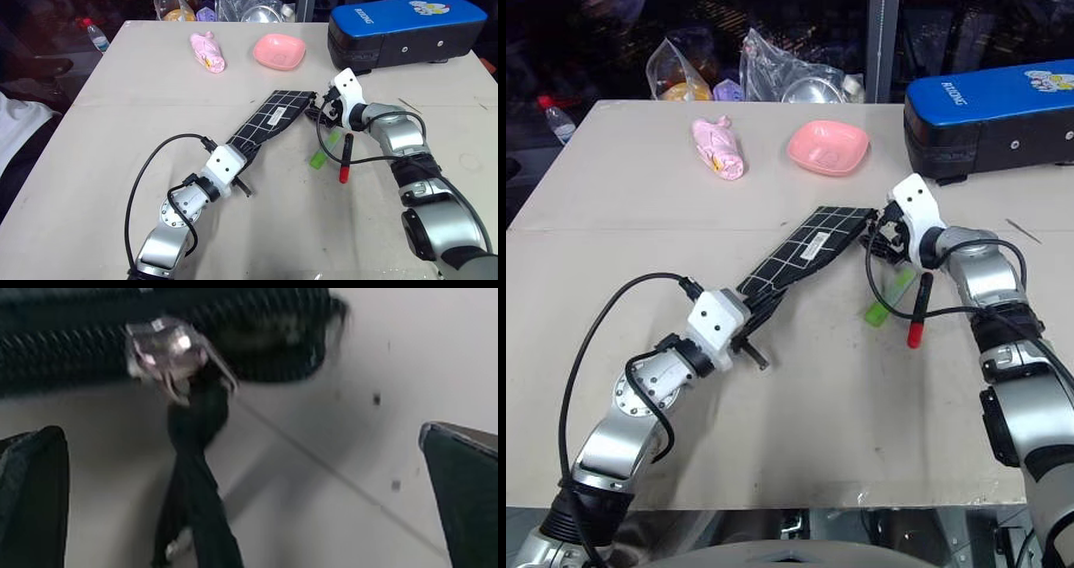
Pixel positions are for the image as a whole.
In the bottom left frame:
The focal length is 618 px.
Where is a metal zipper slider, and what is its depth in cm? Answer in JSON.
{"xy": [175, 350], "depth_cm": 9.4}
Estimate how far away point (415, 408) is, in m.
0.158
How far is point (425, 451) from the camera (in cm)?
10.2
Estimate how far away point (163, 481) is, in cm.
13.9
